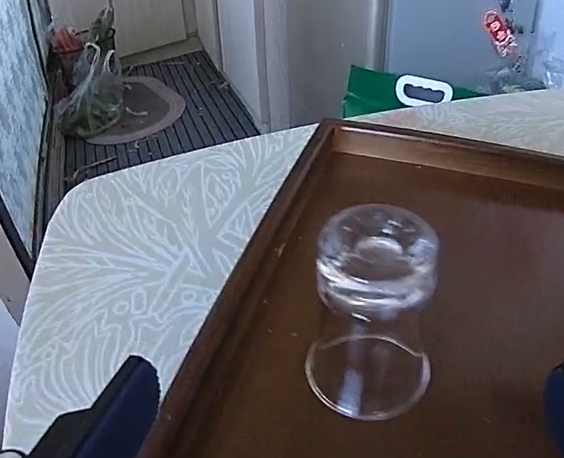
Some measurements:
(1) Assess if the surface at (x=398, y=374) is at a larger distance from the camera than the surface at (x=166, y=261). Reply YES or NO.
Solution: NO.
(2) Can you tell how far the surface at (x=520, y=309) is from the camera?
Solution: About 19.2 centimetres.
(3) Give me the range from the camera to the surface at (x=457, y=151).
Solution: About 26.2 centimetres.
